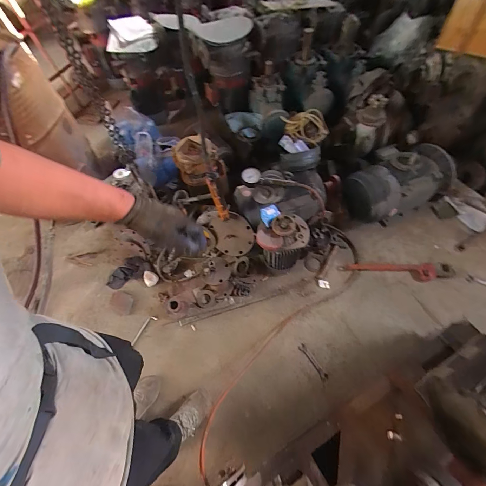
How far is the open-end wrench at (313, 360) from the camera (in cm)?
127.3
